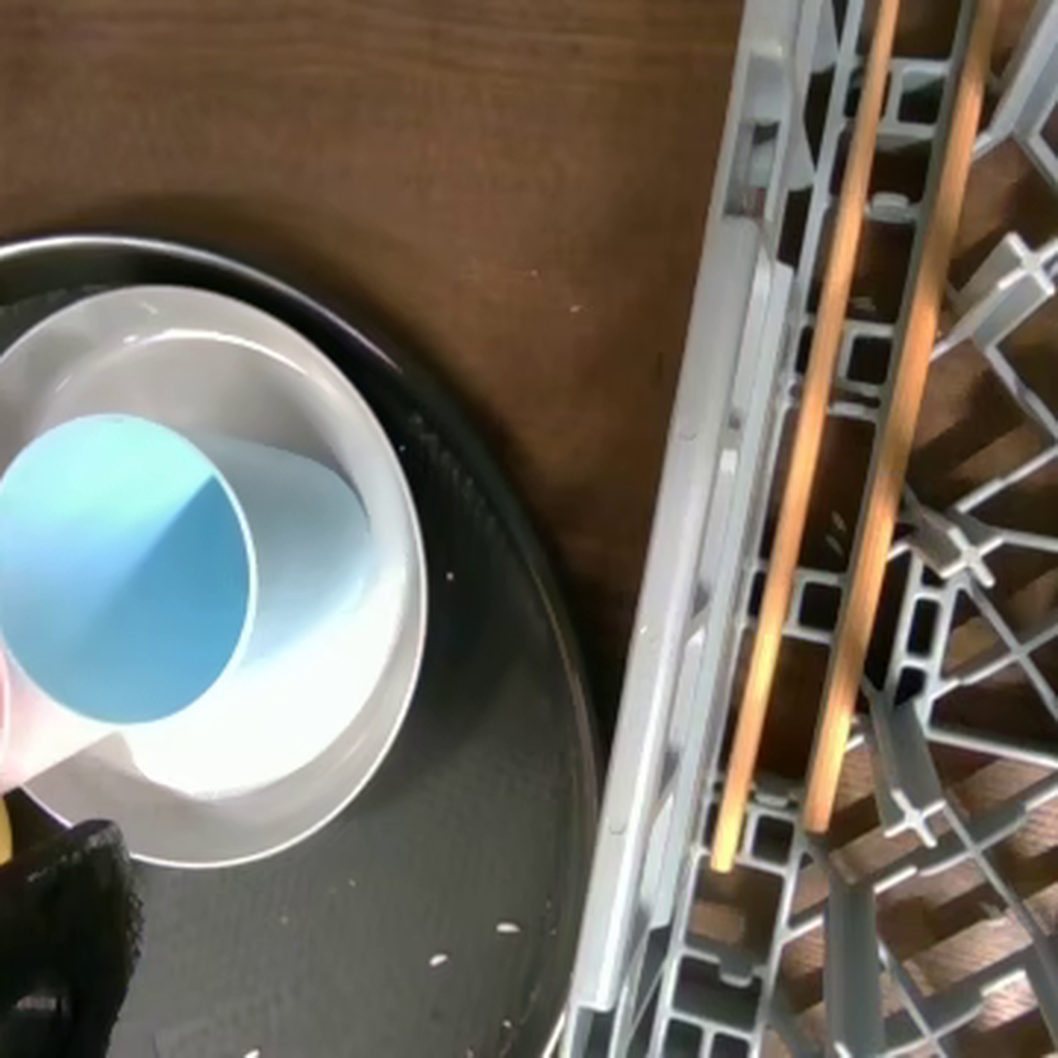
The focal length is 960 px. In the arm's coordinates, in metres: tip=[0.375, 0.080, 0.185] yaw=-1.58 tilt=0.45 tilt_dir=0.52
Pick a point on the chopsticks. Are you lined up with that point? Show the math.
Chopsticks: pixel (906, 389)
Going straight down, the gripper lands at: (723, 650)
Error right in the picture ≈ 0.042 m
Error up in the picture ≈ 0.064 m
Picture right, in the arm's axes = (cos(yaw), sin(yaw)) = (cos(-1.58), sin(-1.58)) = (-0.009, -1.000)
Picture up, in the arm's axes = (-sin(yaw), cos(yaw)) = (1.000, -0.009)
Move = error right * picture right + error up * picture up = 0.042 * (-0.009, -1.000) + 0.064 * (1.000, -0.009) = (0.064, -0.043) m
Goal = tip + move = (0.375, 0.080) + (0.064, -0.043) = (0.439, 0.037) m
Distance to move = sqrt(0.064^2 + (-0.043)^2) = 0.077 m
Lined up (within 0.02 m)? 0.077 >= 0.02, so no
